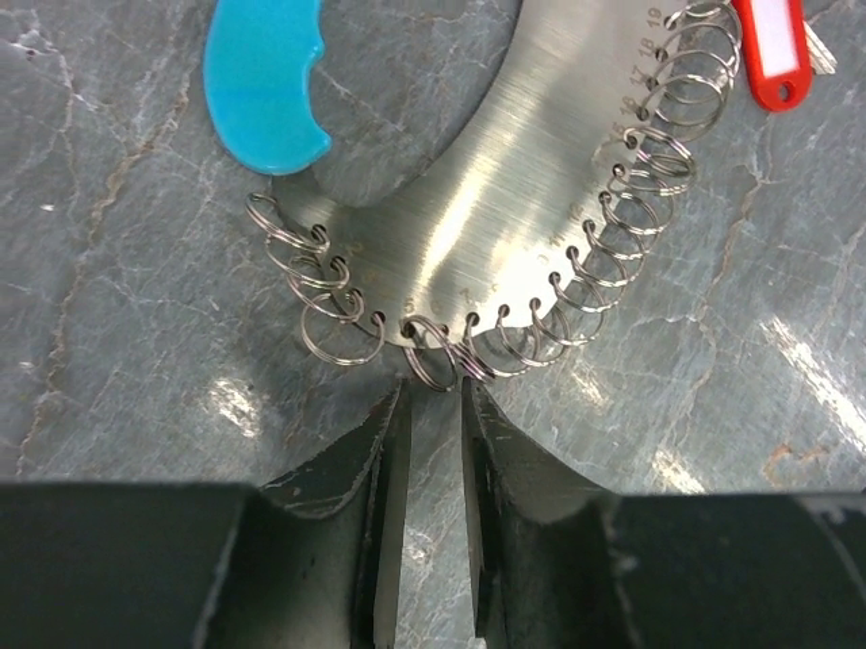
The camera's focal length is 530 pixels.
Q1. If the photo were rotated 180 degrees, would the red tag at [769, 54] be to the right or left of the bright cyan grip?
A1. left

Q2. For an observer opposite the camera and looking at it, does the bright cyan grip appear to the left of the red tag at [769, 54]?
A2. no

